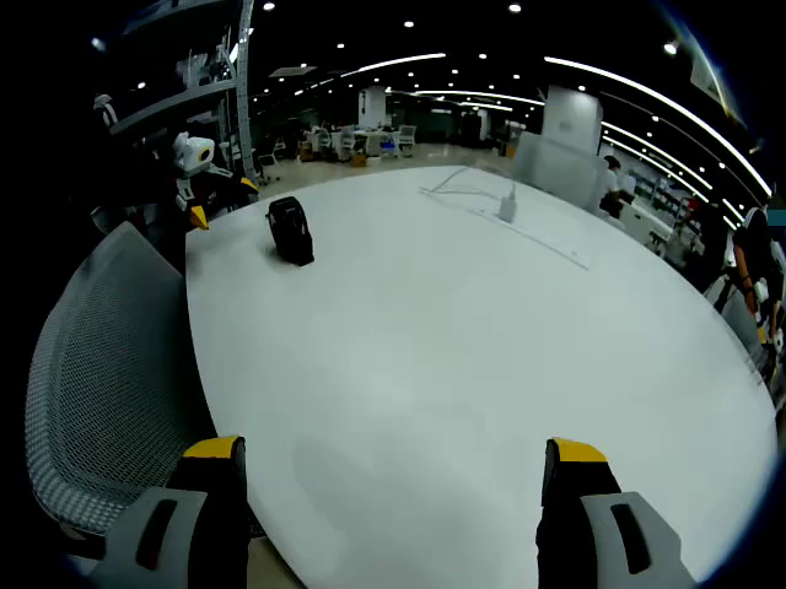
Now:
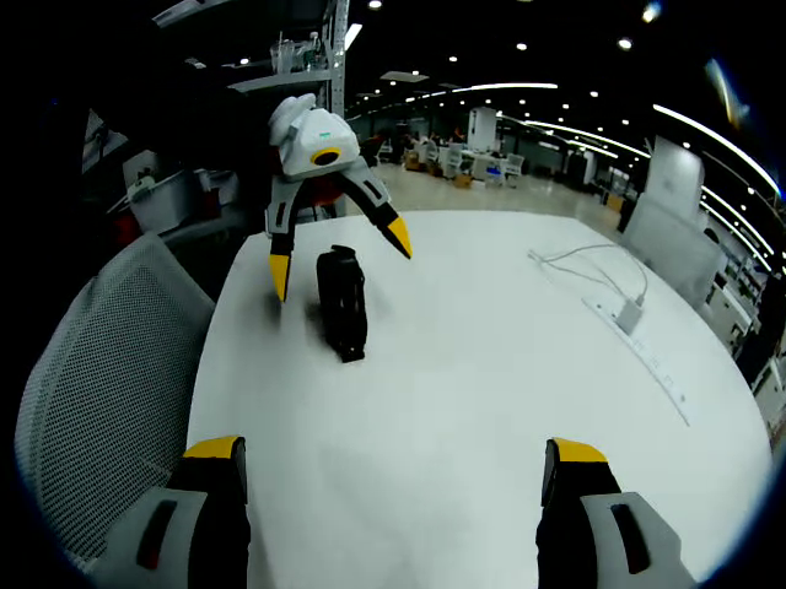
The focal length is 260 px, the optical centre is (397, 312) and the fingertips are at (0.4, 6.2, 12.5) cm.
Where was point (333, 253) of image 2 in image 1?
[280, 203]
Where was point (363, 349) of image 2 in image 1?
[312, 254]
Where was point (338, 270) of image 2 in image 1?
[285, 217]
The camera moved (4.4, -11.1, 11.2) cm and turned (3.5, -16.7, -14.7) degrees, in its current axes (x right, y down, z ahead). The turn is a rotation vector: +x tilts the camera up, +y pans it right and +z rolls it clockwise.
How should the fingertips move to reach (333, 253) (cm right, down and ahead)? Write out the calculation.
Match in image 1: (280, 203)
Lens distortion: too large to triangulate
Estimated depth ≈ 26.9 cm
Right of the camera ≈ -6.9 cm
Down from the camera ≈ -6.4 cm
From the fingertips = (right, down, depth) − fingertips = (-6.9, -6.4, 26.9) − (0.4, 6.2, 12.5) = (-7.3, -12.6, 14.4) cm
Between the fingers? no
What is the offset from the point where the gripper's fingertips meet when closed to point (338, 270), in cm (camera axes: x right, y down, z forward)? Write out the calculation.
Match in image 1: (285, 217)
Lens distortion: too large to triangulate
Estimated depth ≈ 25.1 cm
Right of the camera ≈ -5.8 cm
Down from the camera ≈ -4.2 cm
From the fingertips = (right, down, depth) − fingertips = (-5.8, -4.2, 25.1) − (0.4, 6.2, 12.5) = (-6.2, -10.4, 12.6) cm
Between the fingers? no
